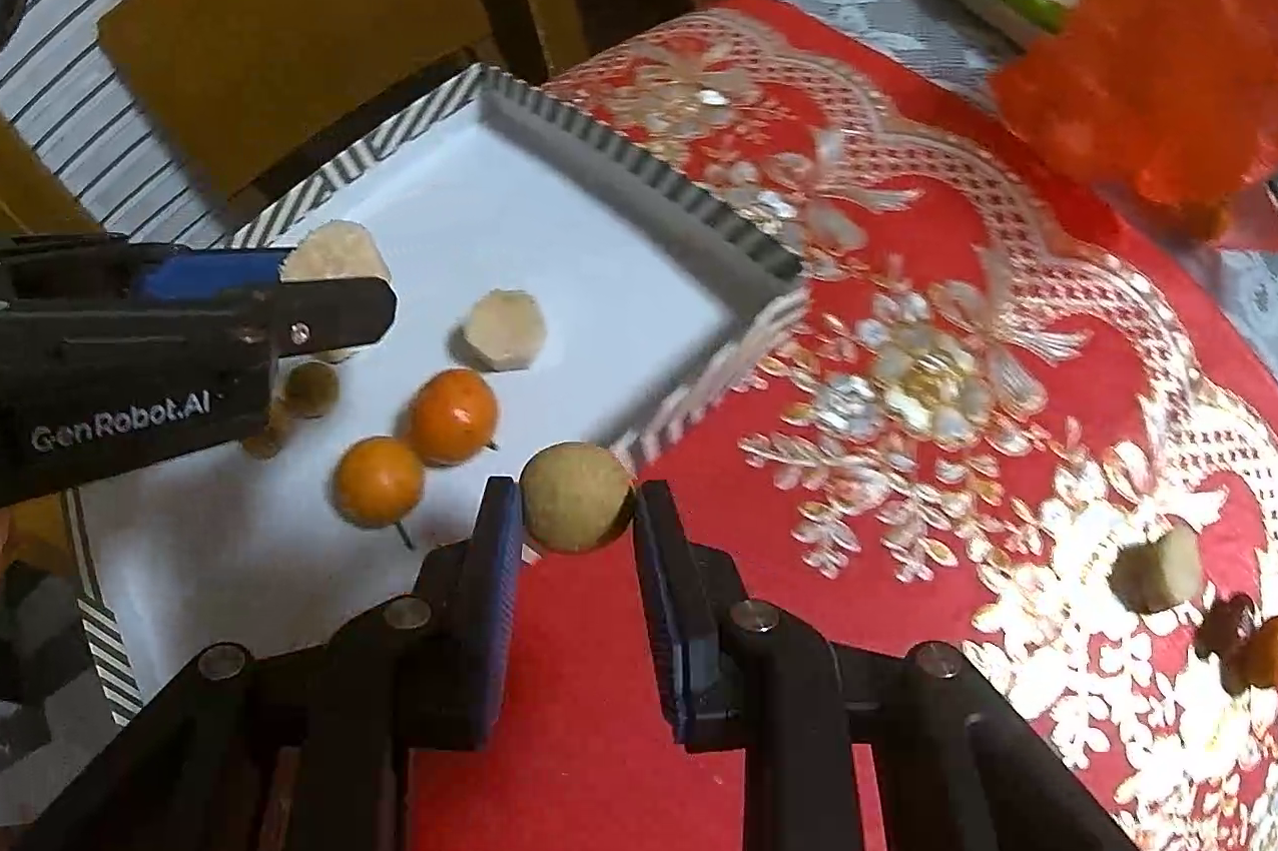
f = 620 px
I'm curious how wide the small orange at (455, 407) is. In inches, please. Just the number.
1.4
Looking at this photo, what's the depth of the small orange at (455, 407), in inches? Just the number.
8.4
